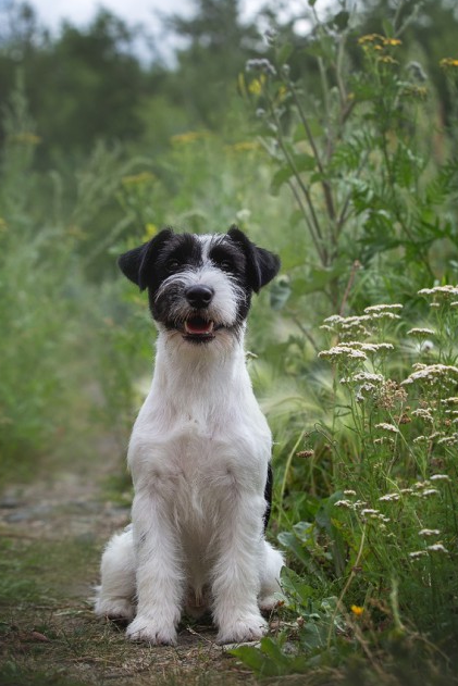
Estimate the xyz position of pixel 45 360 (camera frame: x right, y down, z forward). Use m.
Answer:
(-1.79, 0.17, 8.93)

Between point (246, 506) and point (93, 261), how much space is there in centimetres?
1154

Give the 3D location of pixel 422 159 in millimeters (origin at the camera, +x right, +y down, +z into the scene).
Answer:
(1117, -1061, 5260)

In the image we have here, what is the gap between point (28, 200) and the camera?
43.7 ft

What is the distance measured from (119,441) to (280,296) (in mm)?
3321

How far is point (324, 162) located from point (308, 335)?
3.53 feet

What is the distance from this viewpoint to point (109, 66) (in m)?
33.1

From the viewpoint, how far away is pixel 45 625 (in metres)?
3.93

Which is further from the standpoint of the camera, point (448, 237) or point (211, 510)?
point (448, 237)

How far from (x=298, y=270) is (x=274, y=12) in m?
2.14

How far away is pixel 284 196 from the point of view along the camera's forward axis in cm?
775

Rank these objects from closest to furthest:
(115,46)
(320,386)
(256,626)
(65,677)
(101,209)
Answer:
1. (65,677)
2. (256,626)
3. (320,386)
4. (101,209)
5. (115,46)

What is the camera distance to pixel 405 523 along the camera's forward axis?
3727 millimetres

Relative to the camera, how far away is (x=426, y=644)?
9.28ft

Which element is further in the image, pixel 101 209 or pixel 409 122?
pixel 101 209

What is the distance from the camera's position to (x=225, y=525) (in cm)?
397

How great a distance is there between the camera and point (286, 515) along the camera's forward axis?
4.61 m

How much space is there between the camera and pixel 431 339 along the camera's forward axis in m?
4.49

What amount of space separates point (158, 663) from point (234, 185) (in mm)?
4816

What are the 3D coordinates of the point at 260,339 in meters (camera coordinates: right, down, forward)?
(0.21, -0.02, 6.23)

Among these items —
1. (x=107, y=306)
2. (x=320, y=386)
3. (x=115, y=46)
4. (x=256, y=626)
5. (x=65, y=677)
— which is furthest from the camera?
(x=115, y=46)

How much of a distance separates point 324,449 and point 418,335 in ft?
5.23

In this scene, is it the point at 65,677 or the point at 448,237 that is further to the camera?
the point at 448,237
